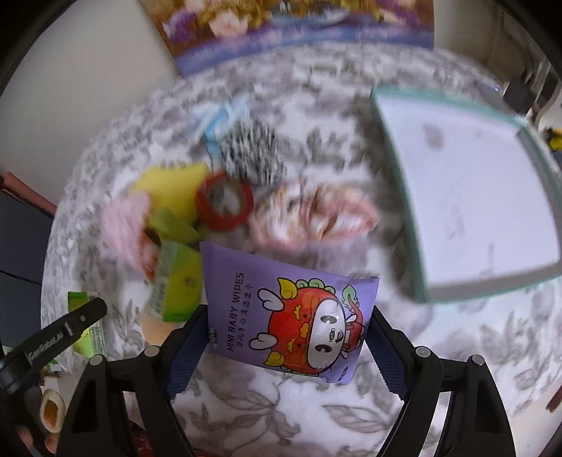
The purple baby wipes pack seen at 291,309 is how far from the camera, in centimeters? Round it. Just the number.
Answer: 9
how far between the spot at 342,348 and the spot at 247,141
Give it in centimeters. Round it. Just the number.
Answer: 19
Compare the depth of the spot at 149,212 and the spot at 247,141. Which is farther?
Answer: spot at 247,141
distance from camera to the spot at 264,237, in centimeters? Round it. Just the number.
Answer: 17
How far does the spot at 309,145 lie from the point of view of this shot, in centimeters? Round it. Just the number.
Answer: 21
